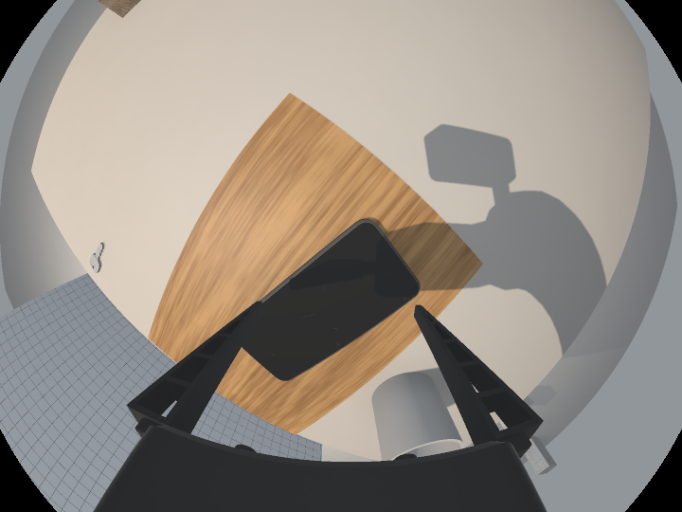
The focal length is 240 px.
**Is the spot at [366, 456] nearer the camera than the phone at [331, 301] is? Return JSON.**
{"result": false}

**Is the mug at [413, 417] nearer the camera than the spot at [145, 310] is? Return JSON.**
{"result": true}

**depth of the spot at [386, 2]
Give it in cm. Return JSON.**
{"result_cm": 12.0}

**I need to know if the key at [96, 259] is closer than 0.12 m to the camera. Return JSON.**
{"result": false}

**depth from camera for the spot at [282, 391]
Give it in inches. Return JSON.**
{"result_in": 8.2}

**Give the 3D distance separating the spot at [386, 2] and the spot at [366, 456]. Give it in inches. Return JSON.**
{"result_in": 20.4}

